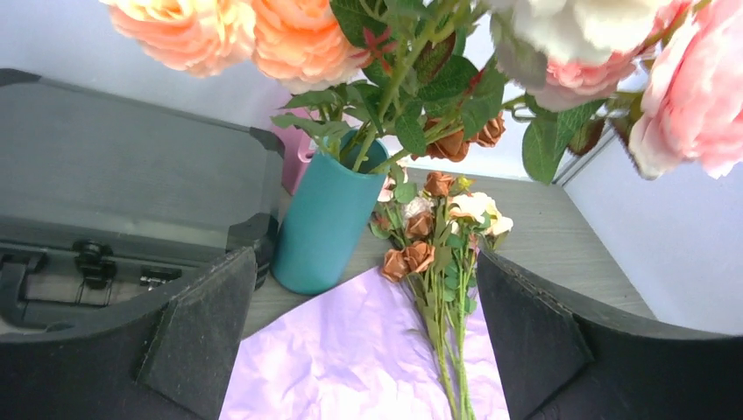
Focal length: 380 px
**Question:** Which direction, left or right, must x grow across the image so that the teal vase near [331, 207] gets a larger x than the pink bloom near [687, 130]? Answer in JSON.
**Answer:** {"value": "left"}

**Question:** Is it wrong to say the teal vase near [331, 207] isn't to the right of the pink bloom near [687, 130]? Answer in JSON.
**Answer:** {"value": "no"}

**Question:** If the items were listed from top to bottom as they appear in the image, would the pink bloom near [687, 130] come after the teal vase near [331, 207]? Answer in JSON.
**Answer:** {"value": "no"}

